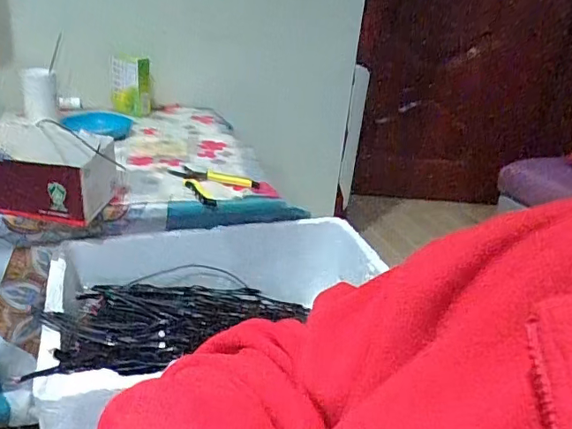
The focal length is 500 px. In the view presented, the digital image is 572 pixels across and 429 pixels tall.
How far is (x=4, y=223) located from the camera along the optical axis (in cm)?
70.9

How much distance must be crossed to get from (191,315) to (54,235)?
0.845ft

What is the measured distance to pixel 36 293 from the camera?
2.688ft

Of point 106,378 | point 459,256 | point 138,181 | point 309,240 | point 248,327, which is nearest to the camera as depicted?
point 459,256

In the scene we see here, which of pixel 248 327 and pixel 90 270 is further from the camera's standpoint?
pixel 90 270

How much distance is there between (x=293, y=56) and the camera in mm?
762

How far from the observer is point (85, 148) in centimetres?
75.6

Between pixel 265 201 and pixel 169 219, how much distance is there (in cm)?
16.8

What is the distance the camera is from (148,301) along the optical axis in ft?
2.35

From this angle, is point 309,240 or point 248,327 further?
point 309,240

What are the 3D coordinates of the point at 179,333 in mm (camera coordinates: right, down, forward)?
(-145, 161, 673)

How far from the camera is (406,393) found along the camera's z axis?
24.1 cm

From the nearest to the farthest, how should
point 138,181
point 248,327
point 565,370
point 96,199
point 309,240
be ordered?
1. point 565,370
2. point 248,327
3. point 96,199
4. point 138,181
5. point 309,240

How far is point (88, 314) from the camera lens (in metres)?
0.68

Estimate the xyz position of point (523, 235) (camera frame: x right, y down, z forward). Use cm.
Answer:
(12.0, 1.0, 26.4)

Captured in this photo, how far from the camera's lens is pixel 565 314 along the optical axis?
0.625 feet

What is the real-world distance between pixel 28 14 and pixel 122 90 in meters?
0.25

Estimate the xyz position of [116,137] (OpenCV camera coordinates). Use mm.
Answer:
(-375, -171, 1086)

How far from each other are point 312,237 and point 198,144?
319 mm

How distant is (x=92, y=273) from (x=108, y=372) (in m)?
0.27

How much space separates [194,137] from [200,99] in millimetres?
111

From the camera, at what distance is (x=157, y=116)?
117.8 cm

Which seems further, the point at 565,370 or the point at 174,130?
the point at 174,130
